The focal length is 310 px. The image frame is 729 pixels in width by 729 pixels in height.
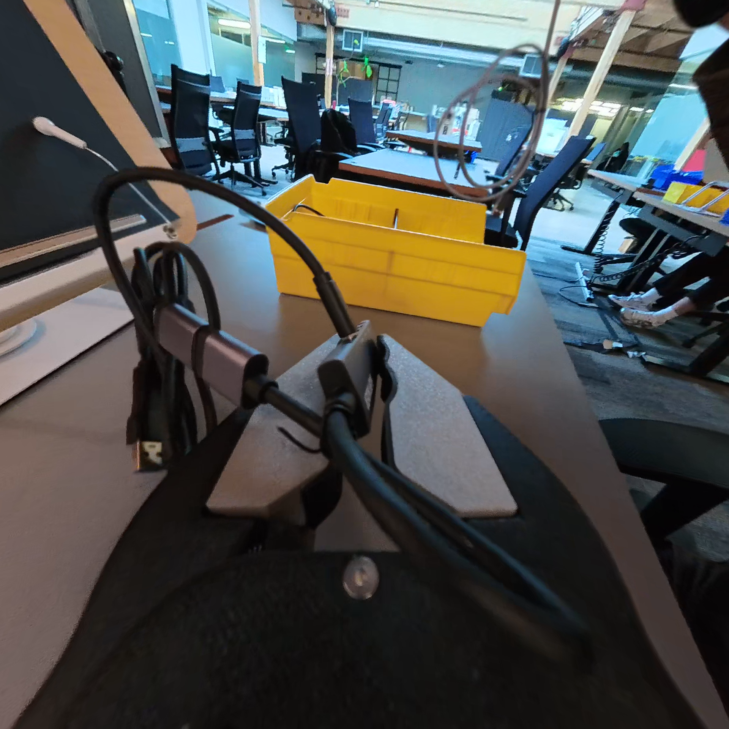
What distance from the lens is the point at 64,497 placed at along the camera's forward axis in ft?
0.58

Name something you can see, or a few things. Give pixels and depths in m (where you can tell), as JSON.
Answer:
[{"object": "dark hub", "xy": [349, 378], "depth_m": 0.087}, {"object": "stand", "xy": [47, 177], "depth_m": 0.206}, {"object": "yellow bin", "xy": [394, 268], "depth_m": 0.344}, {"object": "dark table", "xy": [453, 355], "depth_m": 0.337}, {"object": "black cable", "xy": [331, 292]}, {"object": "grey metal adapter", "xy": [213, 347], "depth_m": 0.088}]

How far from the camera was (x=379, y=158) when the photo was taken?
185.8 cm

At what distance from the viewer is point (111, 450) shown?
0.20 m

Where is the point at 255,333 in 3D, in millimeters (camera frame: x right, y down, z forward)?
(-115, -33, 322)

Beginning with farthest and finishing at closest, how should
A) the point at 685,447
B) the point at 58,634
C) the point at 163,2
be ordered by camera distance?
1. the point at 163,2
2. the point at 685,447
3. the point at 58,634

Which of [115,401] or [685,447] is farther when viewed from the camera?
[685,447]

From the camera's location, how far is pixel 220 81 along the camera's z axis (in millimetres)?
4842

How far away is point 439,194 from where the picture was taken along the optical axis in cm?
157.8

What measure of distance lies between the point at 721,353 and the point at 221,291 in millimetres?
2490

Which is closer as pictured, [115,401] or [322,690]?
[322,690]

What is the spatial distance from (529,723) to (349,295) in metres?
0.37

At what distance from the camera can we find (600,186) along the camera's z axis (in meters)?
2.91

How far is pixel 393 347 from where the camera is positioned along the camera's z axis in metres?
0.12

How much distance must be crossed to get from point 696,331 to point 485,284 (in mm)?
3013

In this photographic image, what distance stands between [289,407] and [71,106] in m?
0.32

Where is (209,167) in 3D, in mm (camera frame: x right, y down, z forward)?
(-1275, -1619, 2515)

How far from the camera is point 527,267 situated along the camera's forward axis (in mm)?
595
